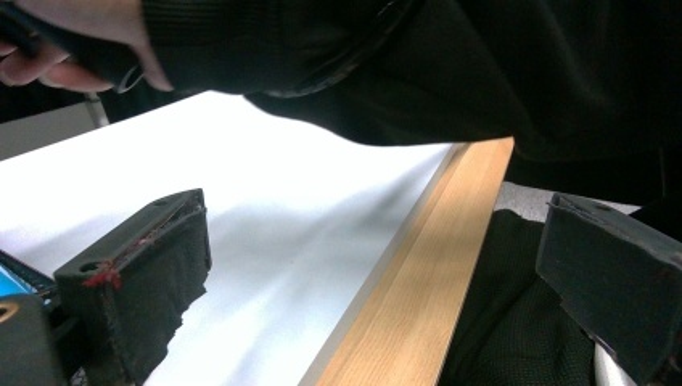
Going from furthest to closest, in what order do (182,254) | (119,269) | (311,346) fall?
(311,346) → (182,254) → (119,269)

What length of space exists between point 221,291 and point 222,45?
15.4cm

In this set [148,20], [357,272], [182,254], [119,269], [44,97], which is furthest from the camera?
[44,97]

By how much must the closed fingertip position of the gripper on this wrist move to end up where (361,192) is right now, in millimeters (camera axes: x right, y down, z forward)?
(9, -9, 218)

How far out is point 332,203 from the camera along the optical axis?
317 mm

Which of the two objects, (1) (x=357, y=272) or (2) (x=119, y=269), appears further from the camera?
(1) (x=357, y=272)

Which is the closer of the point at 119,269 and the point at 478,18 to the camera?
the point at 119,269

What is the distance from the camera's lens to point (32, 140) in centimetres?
153.6

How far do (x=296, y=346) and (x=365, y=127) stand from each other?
12.7 centimetres

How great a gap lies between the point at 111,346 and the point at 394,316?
0.634 ft

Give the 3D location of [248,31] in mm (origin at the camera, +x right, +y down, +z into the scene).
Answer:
(-39, -69, 148)

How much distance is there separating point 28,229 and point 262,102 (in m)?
0.267

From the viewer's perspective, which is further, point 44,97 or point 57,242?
point 44,97

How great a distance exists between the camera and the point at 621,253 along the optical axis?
0.069m

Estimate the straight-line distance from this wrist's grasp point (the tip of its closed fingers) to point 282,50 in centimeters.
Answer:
8.8

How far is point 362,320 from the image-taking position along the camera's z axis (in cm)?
22.7

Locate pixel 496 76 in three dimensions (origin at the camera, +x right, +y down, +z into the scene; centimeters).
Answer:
(6.9, -5.2, 15.5)

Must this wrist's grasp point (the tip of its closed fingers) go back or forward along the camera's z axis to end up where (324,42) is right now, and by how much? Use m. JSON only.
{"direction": "forward", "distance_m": 0.040}

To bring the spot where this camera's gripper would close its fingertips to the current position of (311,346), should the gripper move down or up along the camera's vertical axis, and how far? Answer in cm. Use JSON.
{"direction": "down", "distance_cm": 7.7}

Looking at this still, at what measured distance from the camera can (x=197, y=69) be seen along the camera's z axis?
6.23 inches

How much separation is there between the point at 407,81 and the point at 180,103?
0.573 m

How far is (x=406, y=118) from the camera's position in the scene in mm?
178

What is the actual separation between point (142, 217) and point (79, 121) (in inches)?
76.96

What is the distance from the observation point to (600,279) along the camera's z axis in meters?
0.074

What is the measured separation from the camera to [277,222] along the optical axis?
0.296 m

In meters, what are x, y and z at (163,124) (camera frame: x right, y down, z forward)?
(-0.274, -0.106, 0.535)

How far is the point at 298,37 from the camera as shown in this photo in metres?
0.149
